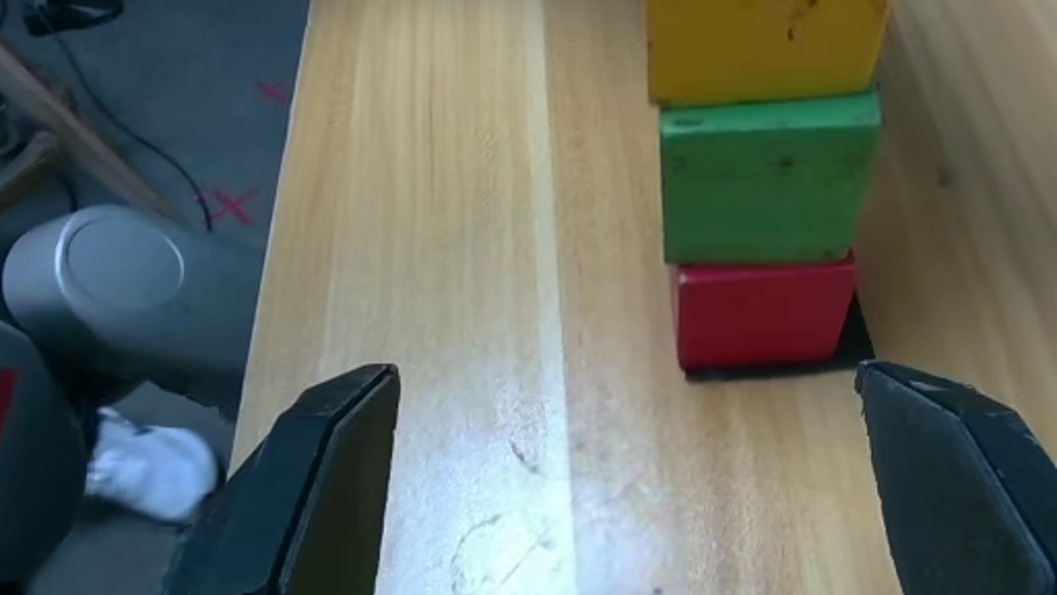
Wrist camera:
Do you know how wide the green block @ [771, 172] is?
3.9 cm
Which is the far one, the red block @ [766, 315] or the green block @ [771, 172]?
the red block
